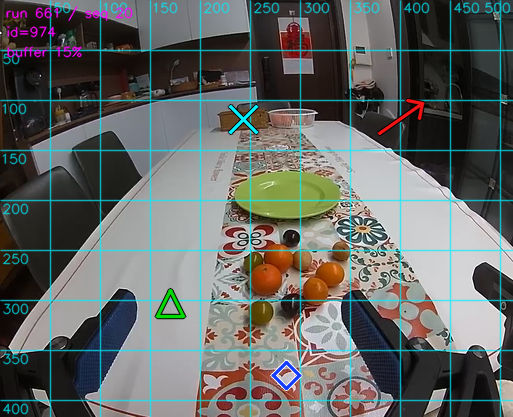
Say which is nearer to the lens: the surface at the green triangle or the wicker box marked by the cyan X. The surface at the green triangle
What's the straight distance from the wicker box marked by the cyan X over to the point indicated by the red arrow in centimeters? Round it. 167 cm
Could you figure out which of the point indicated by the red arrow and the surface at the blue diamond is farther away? The point indicated by the red arrow
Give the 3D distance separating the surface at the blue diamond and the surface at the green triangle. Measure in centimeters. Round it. 17 cm
